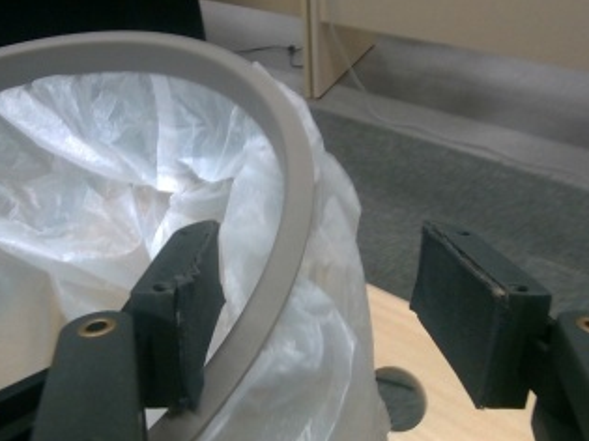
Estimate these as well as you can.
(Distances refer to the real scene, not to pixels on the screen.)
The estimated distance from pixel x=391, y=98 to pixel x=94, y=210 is 1.66 metres.
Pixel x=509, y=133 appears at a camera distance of 1.52 metres.
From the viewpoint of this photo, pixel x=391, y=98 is 1.70 metres away.
